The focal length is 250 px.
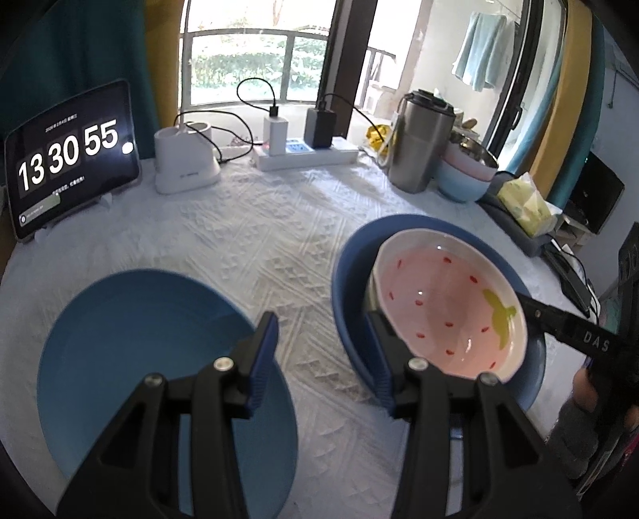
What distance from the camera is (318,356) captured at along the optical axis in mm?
177

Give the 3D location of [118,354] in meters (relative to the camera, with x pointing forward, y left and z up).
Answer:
(0.128, 0.150, -0.073)

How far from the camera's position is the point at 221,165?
35.3cm

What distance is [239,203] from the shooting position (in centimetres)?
29.0

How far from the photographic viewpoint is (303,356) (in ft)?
0.574

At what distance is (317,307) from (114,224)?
26.8 centimetres

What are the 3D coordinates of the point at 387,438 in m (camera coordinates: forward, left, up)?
(0.136, -0.050, -0.130)

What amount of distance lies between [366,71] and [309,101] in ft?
2.044

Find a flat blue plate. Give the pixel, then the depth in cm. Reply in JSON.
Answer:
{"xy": [132, 339], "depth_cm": 13.7}

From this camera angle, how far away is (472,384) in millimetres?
67

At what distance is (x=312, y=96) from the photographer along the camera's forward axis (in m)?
1.765

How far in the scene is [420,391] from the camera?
6.4cm

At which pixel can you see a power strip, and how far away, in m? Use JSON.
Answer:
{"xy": [307, 153], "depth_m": 0.372}

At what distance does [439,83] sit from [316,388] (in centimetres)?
272.9

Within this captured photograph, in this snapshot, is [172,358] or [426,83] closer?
[172,358]

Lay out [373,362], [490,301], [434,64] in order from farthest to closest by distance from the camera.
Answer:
[434,64] > [490,301] > [373,362]

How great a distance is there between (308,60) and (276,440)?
2173 mm

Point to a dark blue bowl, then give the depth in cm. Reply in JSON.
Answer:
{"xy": [352, 272], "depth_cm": 14.9}

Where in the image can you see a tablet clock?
(72, 159)

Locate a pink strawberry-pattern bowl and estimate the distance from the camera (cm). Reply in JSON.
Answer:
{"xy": [443, 307], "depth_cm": 18.0}

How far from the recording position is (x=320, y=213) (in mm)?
301

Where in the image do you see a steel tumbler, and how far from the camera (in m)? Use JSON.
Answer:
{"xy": [419, 144], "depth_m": 0.317}

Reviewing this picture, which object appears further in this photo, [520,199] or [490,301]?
[520,199]
